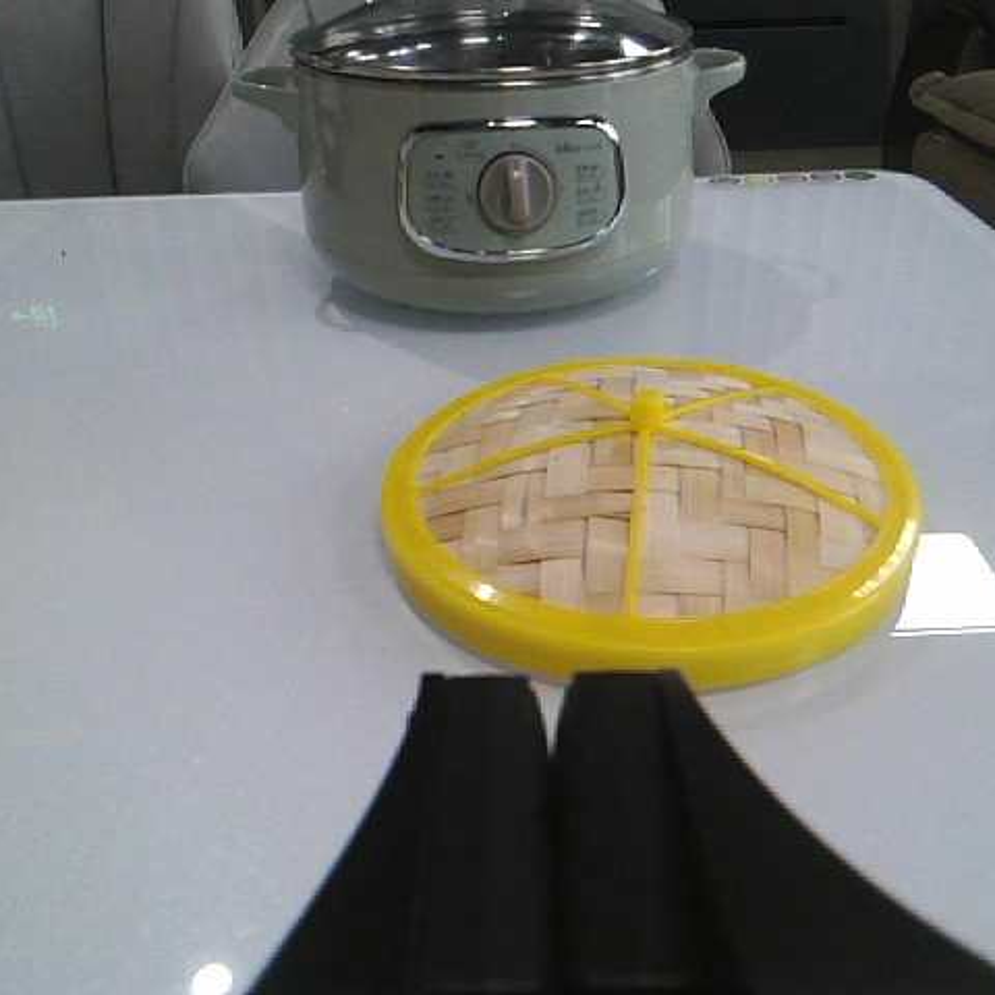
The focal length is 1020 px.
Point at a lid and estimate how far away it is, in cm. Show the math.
Location: (701, 519)
Edge pixels: (382, 500), (915, 540)
Apparent size = √((915 − 382)² + (540 − 500)²) = 534 px
Physical size ≈ 20.7 cm
Depth = focal length × physical size / apparent size = 1020 × 20.7 / 534 = 39.5 cm
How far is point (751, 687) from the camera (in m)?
0.35
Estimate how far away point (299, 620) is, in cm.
38.1
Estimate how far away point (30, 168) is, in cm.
148.0
